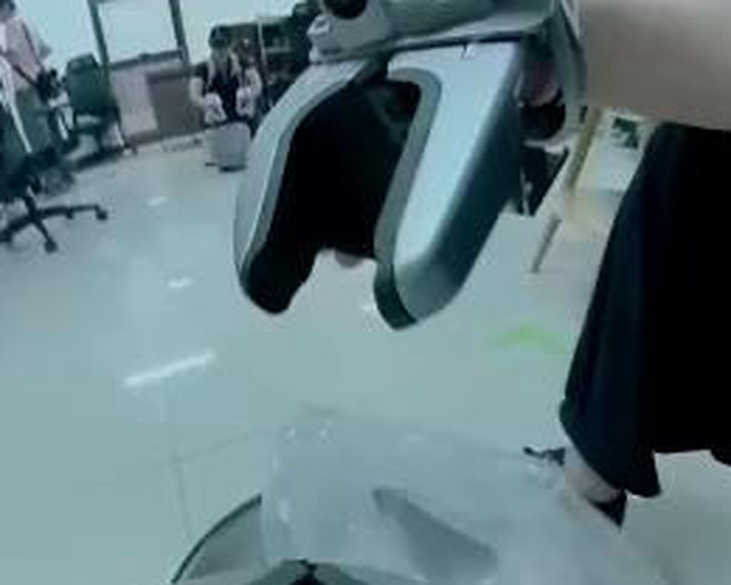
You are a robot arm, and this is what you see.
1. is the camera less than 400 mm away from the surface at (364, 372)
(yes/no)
No
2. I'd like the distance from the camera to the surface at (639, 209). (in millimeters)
About 355 mm
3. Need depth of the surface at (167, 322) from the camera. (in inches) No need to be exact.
About 42 in
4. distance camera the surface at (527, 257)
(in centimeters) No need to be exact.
About 133 cm
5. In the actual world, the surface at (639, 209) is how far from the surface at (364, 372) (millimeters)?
About 614 mm
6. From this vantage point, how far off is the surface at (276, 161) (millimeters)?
About 151 mm
